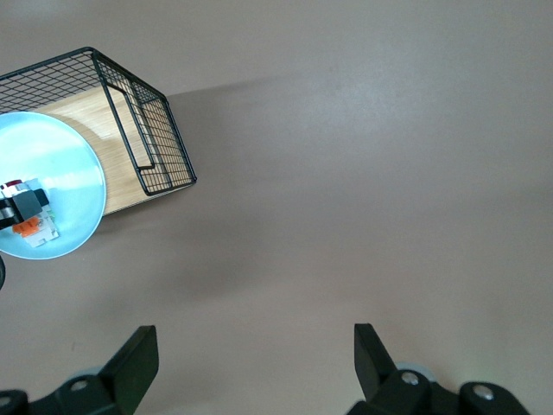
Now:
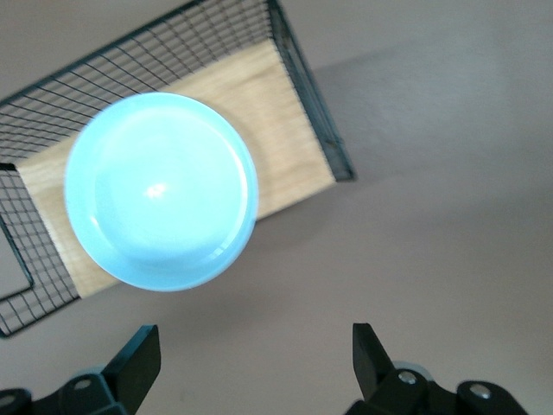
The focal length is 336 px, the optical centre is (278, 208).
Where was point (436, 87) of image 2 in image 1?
[290, 116]
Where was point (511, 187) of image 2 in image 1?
[341, 199]
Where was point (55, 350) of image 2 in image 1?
out of view
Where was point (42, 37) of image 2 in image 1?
out of view
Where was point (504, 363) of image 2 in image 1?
[327, 332]
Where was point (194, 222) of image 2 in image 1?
[63, 209]
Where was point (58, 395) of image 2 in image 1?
on the gripper
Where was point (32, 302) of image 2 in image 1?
out of view
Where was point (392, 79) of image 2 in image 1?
[256, 105]
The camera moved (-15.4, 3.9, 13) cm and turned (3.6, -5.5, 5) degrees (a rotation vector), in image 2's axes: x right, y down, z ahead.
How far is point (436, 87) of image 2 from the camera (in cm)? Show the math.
Match in image 1: (290, 116)
Lens distortion: small
Corrected for the turn = (290, 116) rotated by (-3.6, 5.5, -5) degrees = (315, 136)
Parallax in x = 315 - 436 = -121 px
Pixels from centre = 315 - 278 = 37 px
Depth = (focal length × move right - pixels from centre × move ahead) / parallax = (336 × (-15.4) - 37 × 13) / (-121) = (-5174.4 - 481) / (-121) = -5655.4 / (-121) = 46.7 cm
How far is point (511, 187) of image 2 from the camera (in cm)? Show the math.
Match in image 1: (341, 199)
Lens distortion: small
Corrected for the turn = (341, 199) rotated by (-3.6, 5.5, -5) degrees = (375, 213)
Parallax in x = 375 - 511 = -136 px
Pixels from centre = 375 - 278 = 97 px
Depth = (focal length × move right - pixels from centre × move ahead) / parallax = (336 × (-15.4) - 97 × 13) / (-136) = (-5174.4 - 1261) / (-136) = -6435.4 / (-136) = 47.3 cm
